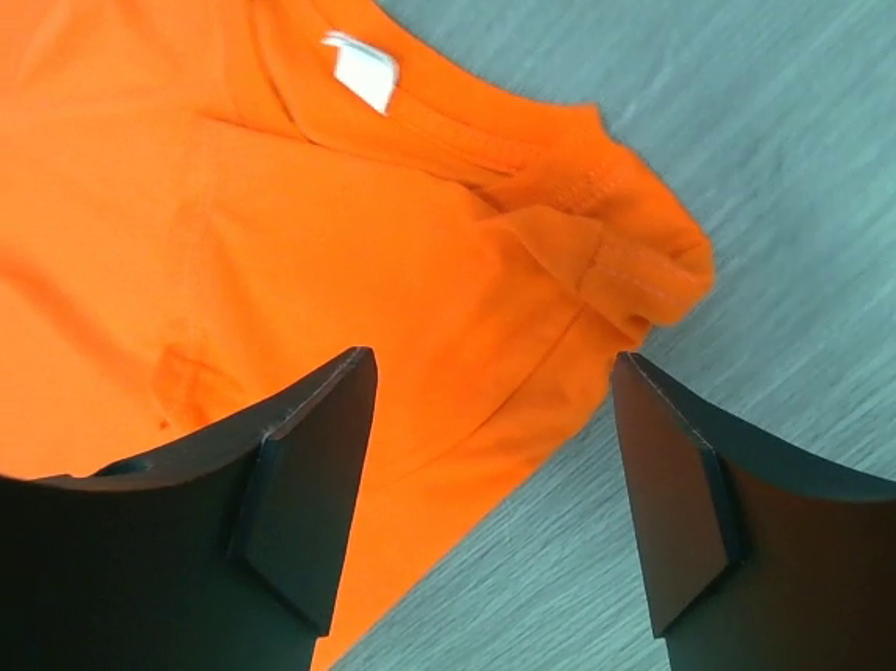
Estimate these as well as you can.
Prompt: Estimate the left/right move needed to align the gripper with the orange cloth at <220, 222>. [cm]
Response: 12.2cm left

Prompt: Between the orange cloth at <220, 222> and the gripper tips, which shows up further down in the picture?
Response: the gripper tips

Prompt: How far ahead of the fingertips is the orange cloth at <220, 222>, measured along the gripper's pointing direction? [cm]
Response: 11.5cm

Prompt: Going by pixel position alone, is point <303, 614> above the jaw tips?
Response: no

